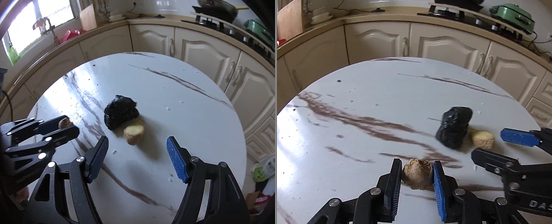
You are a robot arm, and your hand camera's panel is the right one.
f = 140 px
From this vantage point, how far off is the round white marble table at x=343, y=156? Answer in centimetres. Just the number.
17.4
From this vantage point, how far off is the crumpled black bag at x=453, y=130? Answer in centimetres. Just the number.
18.5
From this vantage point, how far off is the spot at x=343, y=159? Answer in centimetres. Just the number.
17.1
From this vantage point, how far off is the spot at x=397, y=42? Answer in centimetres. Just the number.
72.2
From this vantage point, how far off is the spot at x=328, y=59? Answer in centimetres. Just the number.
67.2
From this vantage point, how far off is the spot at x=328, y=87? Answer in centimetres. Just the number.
28.3
